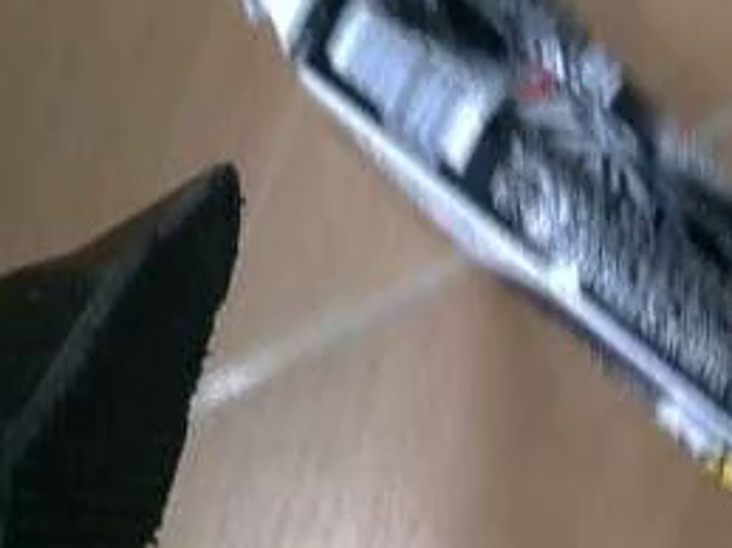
What is the Euclidean distance between point 623,235 and point 18,91? Report lengths in cm. Answer in JSON.
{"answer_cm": 16.3}

How far is point 134,94 from me, looking through this camera? Report lengths in cm. Answer in JSON.
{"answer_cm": 25.0}

From where this photo was taken, how far away is point 18,91? Report lengths in cm. Answer in JSON.
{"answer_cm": 25.7}

Tell me the distance from the camera to point 15,252. Report lengths in cm. Answer in JSON.
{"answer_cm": 25.1}

How far would I have to move to get from point 46,148 to point 137,162 in a straight line? Report lengths in cm. Answer in JSON.
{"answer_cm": 2.5}

Which has the larger depth value, point 55,210 or point 623,235? Answer in JSON.
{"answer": "point 55,210"}

Point 46,148 is how far from the camera? Report lengths in cm. Answer in JSON.
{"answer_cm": 25.3}

Give the 3D distance separating point 15,252 and point 134,94. Report lengths in cm. Answer in JSON.
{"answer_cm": 4.2}

